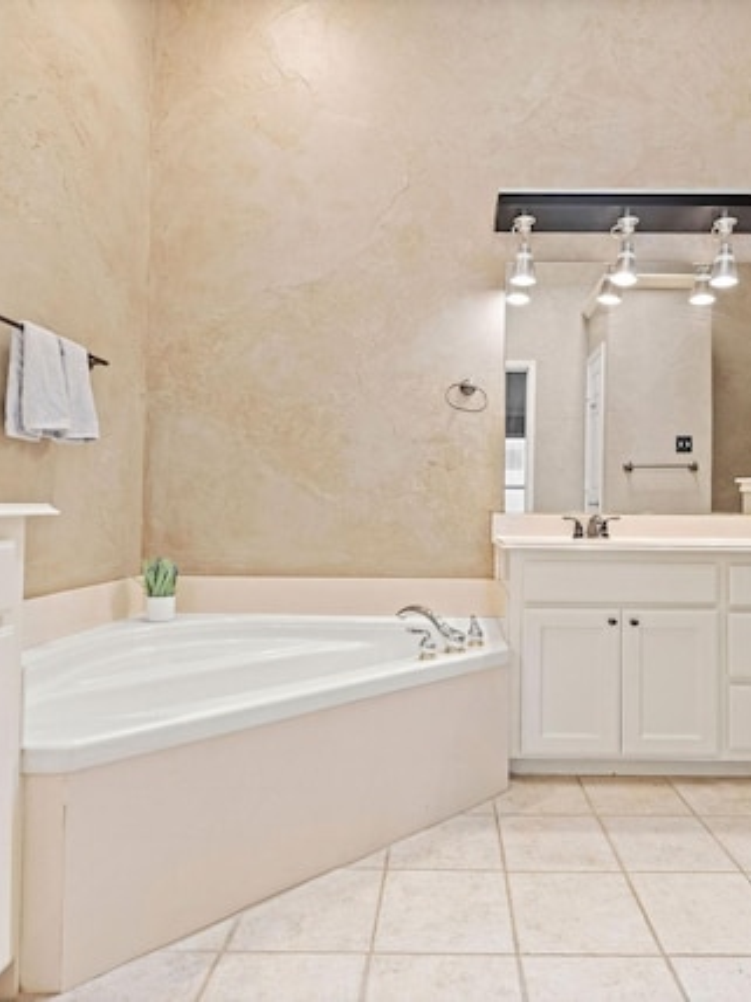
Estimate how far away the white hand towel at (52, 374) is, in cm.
200.6
